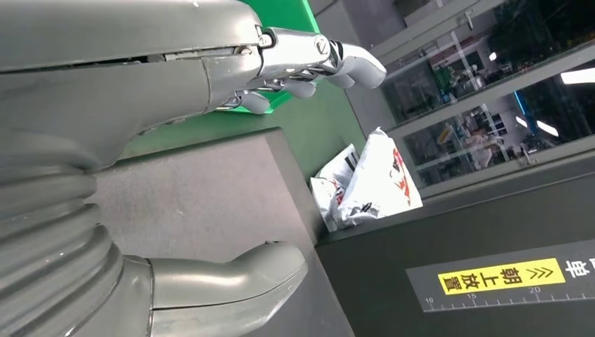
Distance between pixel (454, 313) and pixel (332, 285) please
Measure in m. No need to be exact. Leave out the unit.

0.13

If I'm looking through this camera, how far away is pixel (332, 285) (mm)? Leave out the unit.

348

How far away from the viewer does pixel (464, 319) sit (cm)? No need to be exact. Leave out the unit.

28

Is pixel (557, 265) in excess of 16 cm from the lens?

yes

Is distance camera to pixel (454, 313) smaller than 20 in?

yes

